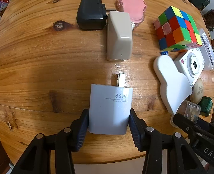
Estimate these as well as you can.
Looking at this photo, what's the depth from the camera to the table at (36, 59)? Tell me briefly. I'd say 103 millimetres.
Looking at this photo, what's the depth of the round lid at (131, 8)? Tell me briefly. I'd say 97 millimetres.
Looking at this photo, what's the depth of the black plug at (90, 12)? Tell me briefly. I'd say 88 millimetres.
